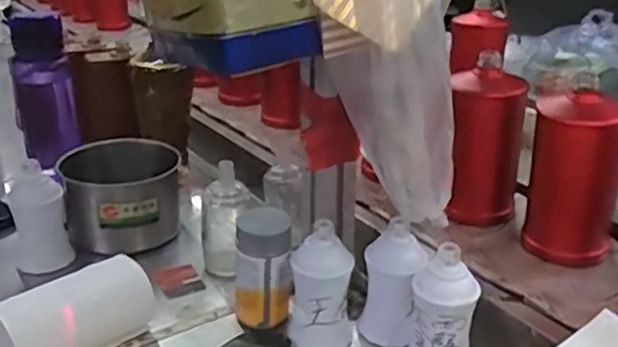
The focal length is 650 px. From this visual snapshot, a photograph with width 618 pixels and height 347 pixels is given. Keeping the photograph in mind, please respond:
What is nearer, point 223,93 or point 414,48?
point 414,48

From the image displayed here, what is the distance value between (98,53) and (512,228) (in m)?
0.652

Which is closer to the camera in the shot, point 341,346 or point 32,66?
point 341,346

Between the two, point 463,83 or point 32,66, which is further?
point 32,66

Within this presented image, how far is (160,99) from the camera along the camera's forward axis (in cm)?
86.8

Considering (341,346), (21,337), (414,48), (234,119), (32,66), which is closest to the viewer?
(414,48)

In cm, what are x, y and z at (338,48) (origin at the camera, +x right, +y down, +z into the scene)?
(2.3, -9.7, 50.4)

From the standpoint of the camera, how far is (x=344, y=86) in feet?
1.758

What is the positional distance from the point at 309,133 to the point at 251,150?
320mm

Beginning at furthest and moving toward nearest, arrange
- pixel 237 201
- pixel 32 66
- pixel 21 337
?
pixel 32 66, pixel 237 201, pixel 21 337

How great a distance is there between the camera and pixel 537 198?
2.250 ft

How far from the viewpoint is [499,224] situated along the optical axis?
74.5 cm

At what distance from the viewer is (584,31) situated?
1.428 metres

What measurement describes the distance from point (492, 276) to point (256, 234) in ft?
0.798

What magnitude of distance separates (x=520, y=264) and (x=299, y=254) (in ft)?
0.818

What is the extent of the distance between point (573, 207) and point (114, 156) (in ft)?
1.758

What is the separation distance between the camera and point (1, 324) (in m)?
0.533

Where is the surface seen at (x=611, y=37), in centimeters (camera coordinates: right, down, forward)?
(67.1, -30.1, 143.2)

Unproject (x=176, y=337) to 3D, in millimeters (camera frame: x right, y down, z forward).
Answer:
(-125, 155, 613)

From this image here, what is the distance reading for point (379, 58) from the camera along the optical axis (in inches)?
19.13

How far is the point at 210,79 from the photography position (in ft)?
3.896

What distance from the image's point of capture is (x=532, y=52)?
132.7cm

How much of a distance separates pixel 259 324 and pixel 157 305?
0.334ft
